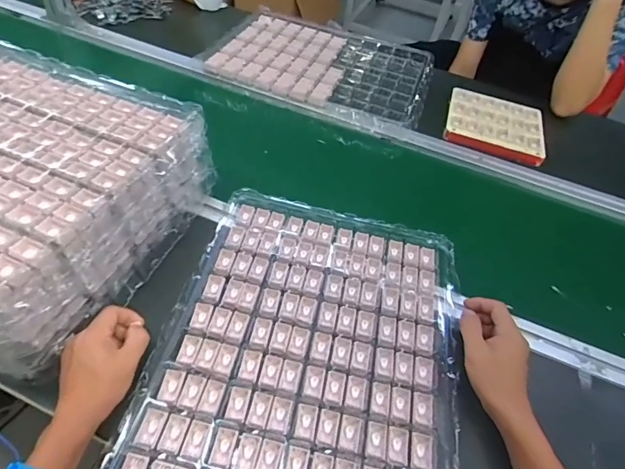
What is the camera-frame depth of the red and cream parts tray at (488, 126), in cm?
84.1
